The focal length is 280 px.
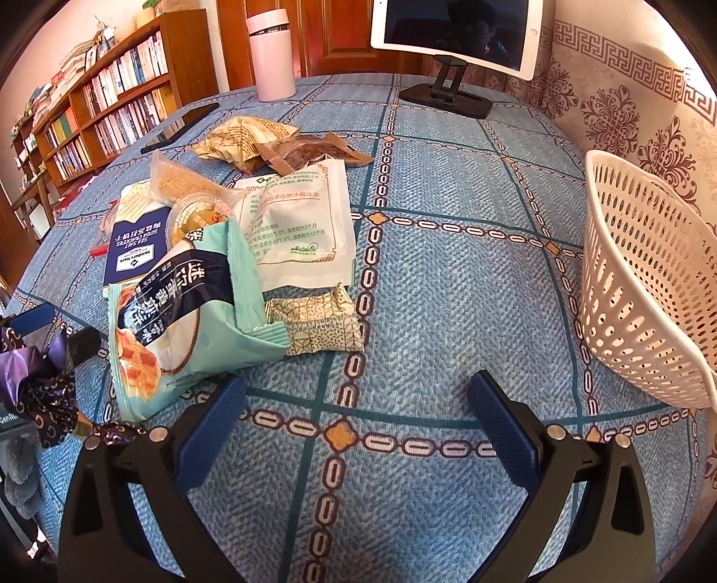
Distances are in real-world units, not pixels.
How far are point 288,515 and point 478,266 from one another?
154mm

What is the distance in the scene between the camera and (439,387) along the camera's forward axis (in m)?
0.107

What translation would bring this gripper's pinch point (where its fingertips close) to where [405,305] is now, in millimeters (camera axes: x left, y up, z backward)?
(-22, 32, -3)

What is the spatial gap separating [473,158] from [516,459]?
0.245m

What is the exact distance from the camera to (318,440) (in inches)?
3.86

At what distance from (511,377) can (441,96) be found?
385mm

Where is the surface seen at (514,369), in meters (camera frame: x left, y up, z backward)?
(-0.073, -0.034, -0.110)

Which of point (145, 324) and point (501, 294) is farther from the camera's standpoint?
point (501, 294)

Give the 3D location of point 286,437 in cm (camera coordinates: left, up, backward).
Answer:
(2.8, -5.7, -9.8)

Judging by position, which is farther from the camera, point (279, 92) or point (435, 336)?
point (279, 92)

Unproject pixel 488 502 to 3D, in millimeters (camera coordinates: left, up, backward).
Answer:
(-53, -83, -78)

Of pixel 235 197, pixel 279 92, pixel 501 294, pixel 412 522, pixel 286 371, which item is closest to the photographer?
pixel 412 522

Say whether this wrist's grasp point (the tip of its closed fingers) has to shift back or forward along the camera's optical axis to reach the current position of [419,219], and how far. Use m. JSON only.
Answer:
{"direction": "forward", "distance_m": 0.038}

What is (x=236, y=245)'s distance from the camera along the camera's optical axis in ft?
0.348

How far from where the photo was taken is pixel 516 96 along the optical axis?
0.383 metres

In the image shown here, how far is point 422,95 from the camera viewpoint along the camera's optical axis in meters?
0.327

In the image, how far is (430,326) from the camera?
0.126 metres

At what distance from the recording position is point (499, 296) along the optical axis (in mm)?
133

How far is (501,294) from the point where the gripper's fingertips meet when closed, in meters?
0.086

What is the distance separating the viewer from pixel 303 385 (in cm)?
11.1

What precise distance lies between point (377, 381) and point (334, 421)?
25mm

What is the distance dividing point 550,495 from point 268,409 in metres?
0.105

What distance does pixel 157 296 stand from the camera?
0.094 m

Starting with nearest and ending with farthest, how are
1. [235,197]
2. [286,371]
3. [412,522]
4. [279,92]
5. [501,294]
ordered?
[412,522], [286,371], [501,294], [235,197], [279,92]

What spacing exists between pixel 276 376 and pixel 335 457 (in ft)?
0.141

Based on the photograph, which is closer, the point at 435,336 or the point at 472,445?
the point at 472,445

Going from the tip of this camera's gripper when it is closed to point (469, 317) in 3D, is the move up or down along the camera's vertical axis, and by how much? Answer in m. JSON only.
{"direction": "up", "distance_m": 0.026}
